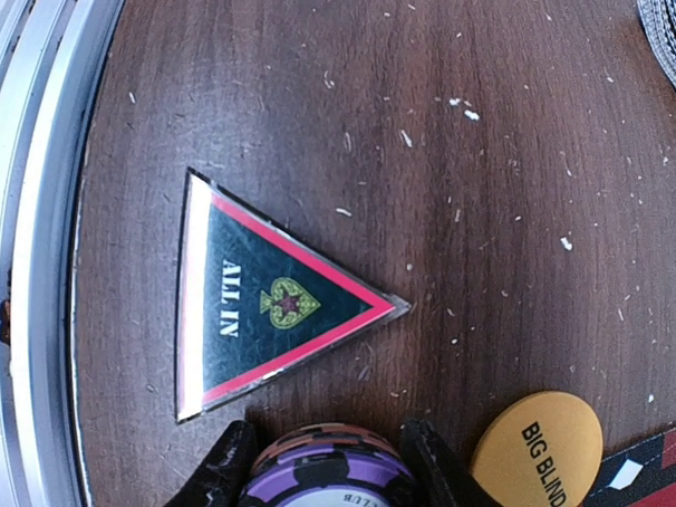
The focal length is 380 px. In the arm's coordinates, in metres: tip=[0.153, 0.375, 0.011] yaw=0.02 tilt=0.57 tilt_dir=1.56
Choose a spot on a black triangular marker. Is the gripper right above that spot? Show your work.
Black triangular marker: pixel (266, 303)
Spot straight below the gripper: (330, 439)
Offset right in the picture ≈ -0.015 m
Offset up in the picture ≈ 0.038 m
Picture right, in the arm's axes = (cos(yaw), sin(yaw)) = (cos(0.02), sin(0.02)) = (1.000, 0.020)
Picture up, in the arm's axes = (-sin(yaw), cos(yaw)) = (-0.020, 1.000)
Move = offset right · picture right + offset up · picture up = -0.015 · (1.000, 0.020) + 0.038 · (-0.020, 1.000) = (-0.016, 0.038) m
New position = tip + move = (0.153, 0.375) + (-0.016, 0.038) = (0.137, 0.413) m
Length of the move = √((-0.016)² + 0.038²) = 0.041 m
Lined up (within 0.02 m)? 0.041 ≥ 0.02, so no
